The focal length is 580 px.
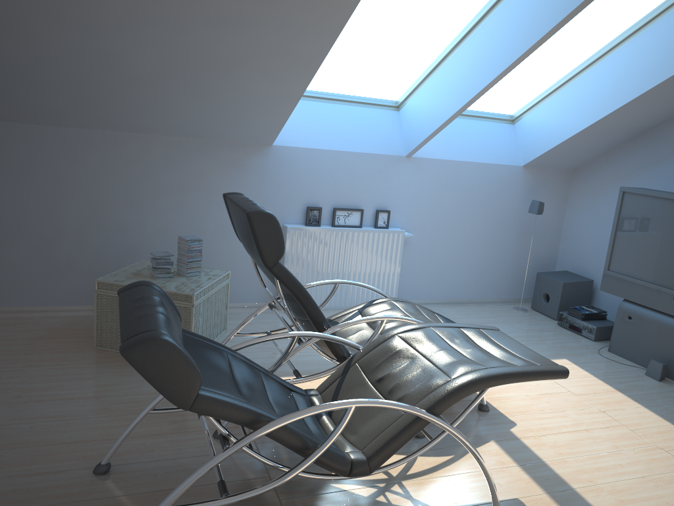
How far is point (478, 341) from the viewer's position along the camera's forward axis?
307 centimetres

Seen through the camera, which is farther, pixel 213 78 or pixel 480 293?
pixel 480 293

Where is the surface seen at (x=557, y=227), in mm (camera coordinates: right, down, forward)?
(2455, -283, 6508)

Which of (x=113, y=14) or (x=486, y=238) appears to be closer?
(x=113, y=14)

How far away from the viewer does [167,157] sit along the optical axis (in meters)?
4.88

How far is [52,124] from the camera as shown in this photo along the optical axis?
4.49m

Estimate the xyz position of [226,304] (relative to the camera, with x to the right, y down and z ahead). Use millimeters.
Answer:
(-891, 412, 4715)

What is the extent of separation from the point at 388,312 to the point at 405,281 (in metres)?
2.01

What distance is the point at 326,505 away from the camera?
8.85 ft

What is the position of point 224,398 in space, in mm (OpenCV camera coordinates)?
(-415, 537, 2158)

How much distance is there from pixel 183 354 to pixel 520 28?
132 inches

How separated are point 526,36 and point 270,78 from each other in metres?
1.79

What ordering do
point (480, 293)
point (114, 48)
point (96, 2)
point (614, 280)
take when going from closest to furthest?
point (96, 2), point (114, 48), point (614, 280), point (480, 293)

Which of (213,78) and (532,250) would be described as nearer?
(213,78)

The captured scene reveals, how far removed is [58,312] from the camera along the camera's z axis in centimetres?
481

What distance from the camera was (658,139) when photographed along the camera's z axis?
5.42 m

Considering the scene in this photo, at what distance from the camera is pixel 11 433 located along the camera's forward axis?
3.02 metres

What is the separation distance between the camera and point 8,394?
342cm

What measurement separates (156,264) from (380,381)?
211 cm

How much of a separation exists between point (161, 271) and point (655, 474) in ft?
11.1

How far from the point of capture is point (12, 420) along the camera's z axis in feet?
10.3

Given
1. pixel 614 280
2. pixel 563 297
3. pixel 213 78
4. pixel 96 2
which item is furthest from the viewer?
pixel 563 297

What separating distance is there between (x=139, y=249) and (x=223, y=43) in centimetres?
207
